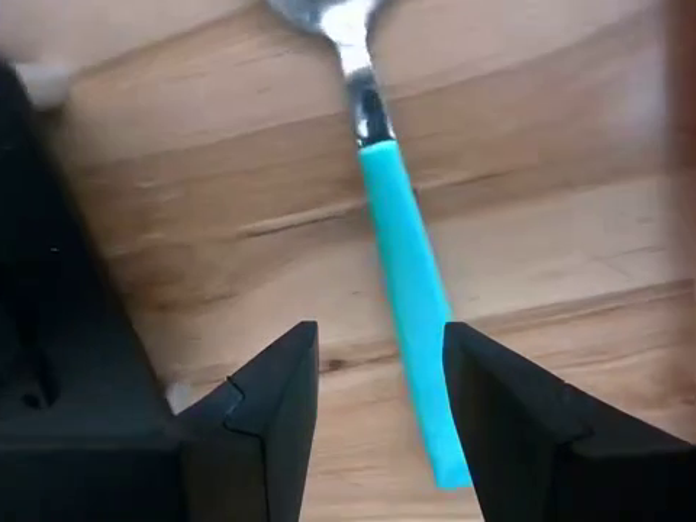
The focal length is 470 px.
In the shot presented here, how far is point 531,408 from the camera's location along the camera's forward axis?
6.7 cm

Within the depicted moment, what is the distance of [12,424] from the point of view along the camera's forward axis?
5.49 inches

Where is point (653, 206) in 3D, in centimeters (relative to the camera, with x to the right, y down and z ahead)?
(8.6, -1.5, 13.2)

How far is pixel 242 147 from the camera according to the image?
0.440 ft

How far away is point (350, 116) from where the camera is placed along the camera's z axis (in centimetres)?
12.9

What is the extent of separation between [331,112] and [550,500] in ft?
0.340

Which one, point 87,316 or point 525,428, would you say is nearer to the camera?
point 525,428

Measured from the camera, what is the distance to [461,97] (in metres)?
0.125

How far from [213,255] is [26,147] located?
5.6 cm

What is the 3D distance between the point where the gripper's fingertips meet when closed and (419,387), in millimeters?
50

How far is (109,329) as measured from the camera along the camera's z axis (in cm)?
13.4

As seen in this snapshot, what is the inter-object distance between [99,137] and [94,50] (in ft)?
0.077

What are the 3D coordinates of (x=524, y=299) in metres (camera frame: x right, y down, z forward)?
(0.054, 0.012, 0.145)

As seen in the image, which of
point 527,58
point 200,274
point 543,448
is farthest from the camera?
point 200,274

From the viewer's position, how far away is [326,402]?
16.5 cm

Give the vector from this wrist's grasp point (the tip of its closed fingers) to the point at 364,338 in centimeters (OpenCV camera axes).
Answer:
(-0.4, 0.6, 4.5)

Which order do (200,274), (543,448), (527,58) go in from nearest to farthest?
(543,448), (527,58), (200,274)

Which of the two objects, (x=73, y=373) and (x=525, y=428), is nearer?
(x=525, y=428)

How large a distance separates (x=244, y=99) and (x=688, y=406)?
0.565ft

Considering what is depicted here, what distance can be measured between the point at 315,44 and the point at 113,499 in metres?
0.116

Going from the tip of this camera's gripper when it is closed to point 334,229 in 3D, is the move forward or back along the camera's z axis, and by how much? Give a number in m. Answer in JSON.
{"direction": "forward", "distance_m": 0.032}

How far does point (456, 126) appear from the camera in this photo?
0.420 ft

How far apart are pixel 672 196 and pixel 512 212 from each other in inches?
1.71

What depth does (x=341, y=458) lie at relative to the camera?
0.175 m

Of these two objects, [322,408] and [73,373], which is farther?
[322,408]

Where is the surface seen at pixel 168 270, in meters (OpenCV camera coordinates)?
(-0.057, 0.003, 0.150)

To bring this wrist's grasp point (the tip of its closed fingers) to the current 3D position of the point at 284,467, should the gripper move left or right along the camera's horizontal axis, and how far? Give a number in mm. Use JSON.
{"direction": "left", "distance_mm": 19}
